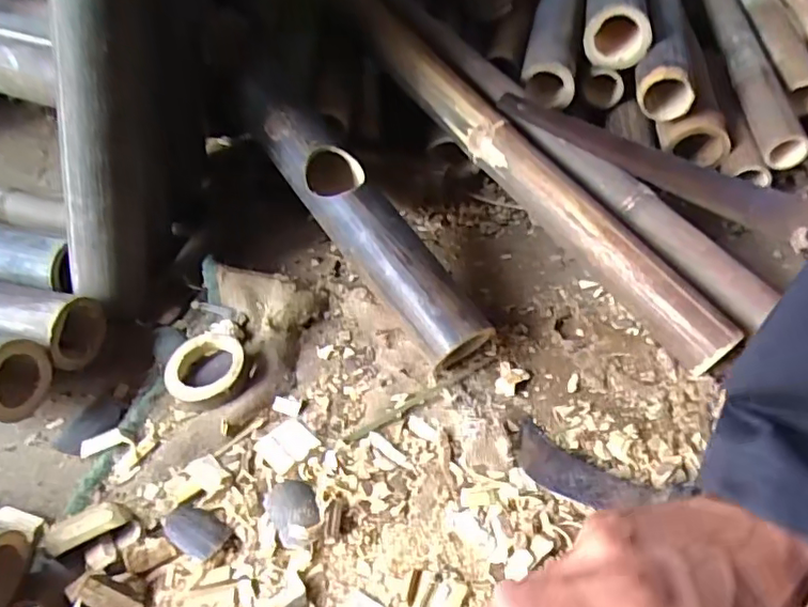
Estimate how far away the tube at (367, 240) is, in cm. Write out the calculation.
Endpoints: (244, 77), (469, 355)
Real size ~ 38.0 cm
Size in the image = sqrt((469 - 244)**2 + (355 - 77)**2) = 358 px
Focal length ~ 610 px
Depth = focal length * real size / size in the image = 610 * 38.0 / 358 = 64.7 cm
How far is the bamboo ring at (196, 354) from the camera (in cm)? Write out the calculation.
Endpoints: (164, 368), (243, 368)
Real size ~ 7.8 cm
Size in the image = 243 - 164 = 79 px
Depth = focal length * real size / size in the image = 610 * 7.8 / 79 = 60.2 cm
